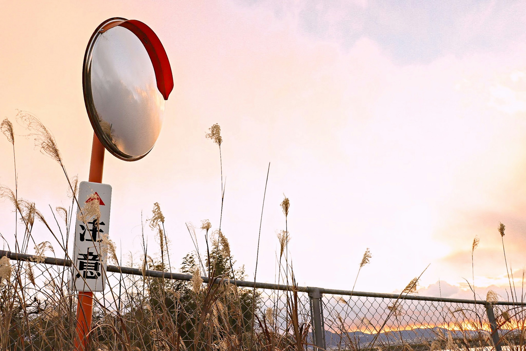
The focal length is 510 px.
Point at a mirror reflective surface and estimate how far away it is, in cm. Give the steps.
Pixel: (123, 93)
Edge pixels: (113, 27), (135, 158)
Size in pixels = sqrt((135 - 113)^2 + (158 - 27)^2) = 133 px
Physical size: about 75.0 cm
Depth = focal length * physical size / size in pixels = 510 * 75.0 / 133 = 287.6 cm
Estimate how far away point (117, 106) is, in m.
2.767
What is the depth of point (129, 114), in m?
2.861
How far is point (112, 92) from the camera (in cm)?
273.5
